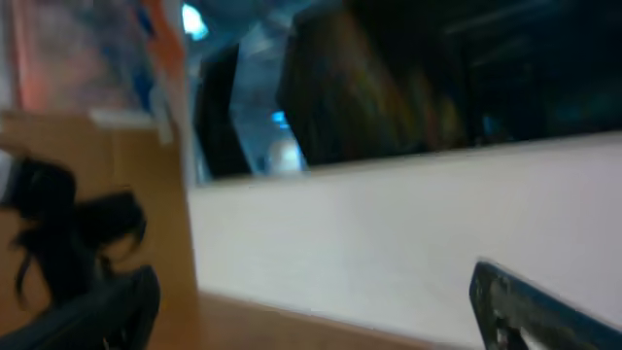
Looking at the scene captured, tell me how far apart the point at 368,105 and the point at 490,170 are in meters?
0.268

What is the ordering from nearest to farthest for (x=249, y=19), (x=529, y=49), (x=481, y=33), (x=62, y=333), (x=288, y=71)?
(x=62, y=333), (x=529, y=49), (x=481, y=33), (x=288, y=71), (x=249, y=19)

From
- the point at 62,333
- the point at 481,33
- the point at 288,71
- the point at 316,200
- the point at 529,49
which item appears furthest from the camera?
the point at 288,71

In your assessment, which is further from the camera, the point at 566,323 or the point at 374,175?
the point at 374,175

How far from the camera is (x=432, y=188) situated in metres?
0.559

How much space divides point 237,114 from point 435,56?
505mm

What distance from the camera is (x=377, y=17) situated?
0.644 meters

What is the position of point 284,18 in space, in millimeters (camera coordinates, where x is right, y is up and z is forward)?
(-58, 376, 764)

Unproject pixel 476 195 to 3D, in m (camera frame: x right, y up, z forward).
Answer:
(0.277, -0.036, 0.516)

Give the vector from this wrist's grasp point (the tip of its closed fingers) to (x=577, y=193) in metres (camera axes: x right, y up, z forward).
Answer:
(0.380, 0.006, 0.345)

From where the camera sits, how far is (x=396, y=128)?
63.6cm

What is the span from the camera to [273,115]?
790 mm

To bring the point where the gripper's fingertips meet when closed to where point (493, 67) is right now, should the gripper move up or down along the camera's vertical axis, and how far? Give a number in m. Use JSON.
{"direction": "up", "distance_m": 0.218}

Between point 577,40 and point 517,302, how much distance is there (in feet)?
1.943

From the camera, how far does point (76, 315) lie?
2.62 inches

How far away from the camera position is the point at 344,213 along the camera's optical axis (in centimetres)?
66.4

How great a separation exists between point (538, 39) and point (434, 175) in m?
0.271

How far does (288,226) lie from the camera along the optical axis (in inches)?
29.48

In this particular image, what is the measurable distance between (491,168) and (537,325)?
500 mm

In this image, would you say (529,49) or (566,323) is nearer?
(566,323)

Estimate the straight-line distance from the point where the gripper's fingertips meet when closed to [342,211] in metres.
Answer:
0.579

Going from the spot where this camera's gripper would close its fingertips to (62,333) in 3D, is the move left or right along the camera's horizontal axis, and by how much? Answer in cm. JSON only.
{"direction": "left", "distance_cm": 4.8}

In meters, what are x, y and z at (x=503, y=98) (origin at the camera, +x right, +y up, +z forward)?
(0.334, 0.128, 0.534)

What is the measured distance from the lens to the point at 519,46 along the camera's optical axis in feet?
1.698

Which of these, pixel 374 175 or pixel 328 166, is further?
pixel 328 166

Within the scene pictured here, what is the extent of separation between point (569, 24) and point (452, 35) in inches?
6.58

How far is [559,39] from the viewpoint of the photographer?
49.1cm
